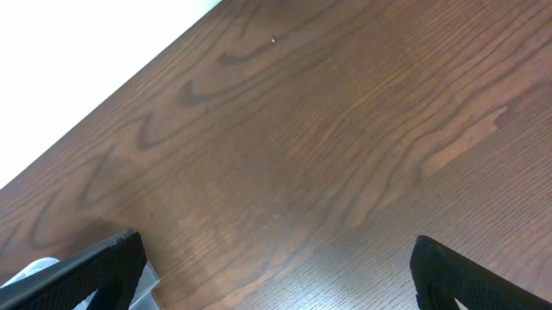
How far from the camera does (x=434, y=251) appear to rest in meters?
0.080

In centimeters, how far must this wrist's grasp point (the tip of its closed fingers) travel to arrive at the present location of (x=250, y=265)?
29.8

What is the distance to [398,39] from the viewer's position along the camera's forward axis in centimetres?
34.5

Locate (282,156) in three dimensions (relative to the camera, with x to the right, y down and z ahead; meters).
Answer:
(0.012, 0.003, 0.367)

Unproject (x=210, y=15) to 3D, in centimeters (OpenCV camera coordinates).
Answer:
(-8.9, -19.8, 39.6)

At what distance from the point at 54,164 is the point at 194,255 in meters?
0.271

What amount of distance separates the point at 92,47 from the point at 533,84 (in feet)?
1.803

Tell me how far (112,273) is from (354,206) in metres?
0.306

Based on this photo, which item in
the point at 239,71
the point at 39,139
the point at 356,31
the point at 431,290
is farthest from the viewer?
the point at 39,139

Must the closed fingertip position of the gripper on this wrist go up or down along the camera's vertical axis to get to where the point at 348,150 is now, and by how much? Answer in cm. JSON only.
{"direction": "up", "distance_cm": 3.9}

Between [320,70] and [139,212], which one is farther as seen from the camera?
[139,212]

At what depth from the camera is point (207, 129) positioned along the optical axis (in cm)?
38.9

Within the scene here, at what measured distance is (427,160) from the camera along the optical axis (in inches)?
13.12

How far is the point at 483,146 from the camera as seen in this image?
12.68 inches

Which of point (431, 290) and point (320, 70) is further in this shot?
point (320, 70)

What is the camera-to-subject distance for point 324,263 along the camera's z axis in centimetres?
35.1

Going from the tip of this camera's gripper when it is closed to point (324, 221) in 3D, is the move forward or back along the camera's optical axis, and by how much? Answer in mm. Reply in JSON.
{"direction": "forward", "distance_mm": 258}

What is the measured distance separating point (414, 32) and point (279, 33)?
0.169 meters

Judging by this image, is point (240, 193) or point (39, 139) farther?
point (39, 139)

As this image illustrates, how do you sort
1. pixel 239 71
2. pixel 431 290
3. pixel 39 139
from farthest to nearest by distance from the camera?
pixel 39 139 → pixel 239 71 → pixel 431 290

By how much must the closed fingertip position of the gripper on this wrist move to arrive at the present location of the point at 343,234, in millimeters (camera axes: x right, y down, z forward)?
(88, 66, 253)

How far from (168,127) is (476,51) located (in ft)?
1.334

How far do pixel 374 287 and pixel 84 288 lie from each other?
0.343 metres

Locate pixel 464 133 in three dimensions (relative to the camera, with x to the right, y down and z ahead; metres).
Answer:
(0.225, -0.024, 0.327)

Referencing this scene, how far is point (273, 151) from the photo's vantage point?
0.370 meters

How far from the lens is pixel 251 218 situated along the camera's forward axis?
0.372 metres

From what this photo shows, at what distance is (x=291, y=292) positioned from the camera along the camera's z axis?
358mm
